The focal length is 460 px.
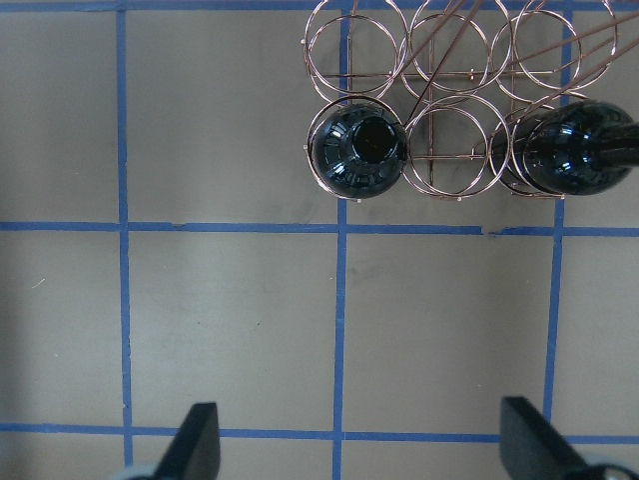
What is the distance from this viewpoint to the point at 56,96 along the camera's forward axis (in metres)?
0.51

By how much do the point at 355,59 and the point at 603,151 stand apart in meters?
0.28

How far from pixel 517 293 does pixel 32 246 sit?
551mm

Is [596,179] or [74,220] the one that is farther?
[74,220]

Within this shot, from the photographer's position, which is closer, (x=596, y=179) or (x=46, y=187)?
(x=596, y=179)

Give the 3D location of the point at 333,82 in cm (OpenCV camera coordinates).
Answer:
(0.9, -16.7, 50.0)

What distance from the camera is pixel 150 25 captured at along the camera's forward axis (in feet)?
1.63

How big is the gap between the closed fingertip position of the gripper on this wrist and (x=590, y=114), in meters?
0.29

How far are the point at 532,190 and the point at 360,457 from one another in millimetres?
359

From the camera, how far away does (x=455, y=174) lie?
0.51 meters

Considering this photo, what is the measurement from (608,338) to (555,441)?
1.586 feet

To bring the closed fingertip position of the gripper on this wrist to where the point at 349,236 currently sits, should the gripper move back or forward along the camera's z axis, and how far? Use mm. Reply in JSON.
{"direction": "forward", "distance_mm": 355}

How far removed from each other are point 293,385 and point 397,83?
1.173 ft

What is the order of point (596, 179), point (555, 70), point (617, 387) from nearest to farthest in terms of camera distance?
point (596, 179), point (555, 70), point (617, 387)

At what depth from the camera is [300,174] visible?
1.671 ft

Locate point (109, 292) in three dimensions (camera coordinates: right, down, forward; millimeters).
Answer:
(-247, 63, 526)

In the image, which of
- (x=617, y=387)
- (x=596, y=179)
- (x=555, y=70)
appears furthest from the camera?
(x=617, y=387)

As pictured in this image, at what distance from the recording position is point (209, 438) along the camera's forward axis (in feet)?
0.44

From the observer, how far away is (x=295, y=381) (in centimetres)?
53.1

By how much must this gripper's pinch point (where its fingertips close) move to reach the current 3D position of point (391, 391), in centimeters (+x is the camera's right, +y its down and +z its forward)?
(6.5, 11.7, 37.0)

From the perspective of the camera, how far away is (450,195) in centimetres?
46.0

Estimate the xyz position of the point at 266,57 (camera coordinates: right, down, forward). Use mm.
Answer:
(-64, -194, 499)

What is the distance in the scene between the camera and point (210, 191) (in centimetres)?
51.3

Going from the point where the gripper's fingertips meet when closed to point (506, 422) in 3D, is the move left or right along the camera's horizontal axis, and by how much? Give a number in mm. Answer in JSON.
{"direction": "right", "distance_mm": 44}

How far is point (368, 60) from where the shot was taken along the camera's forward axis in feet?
1.63

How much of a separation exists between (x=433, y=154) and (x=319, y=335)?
239 millimetres

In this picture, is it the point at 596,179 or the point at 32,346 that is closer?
the point at 596,179
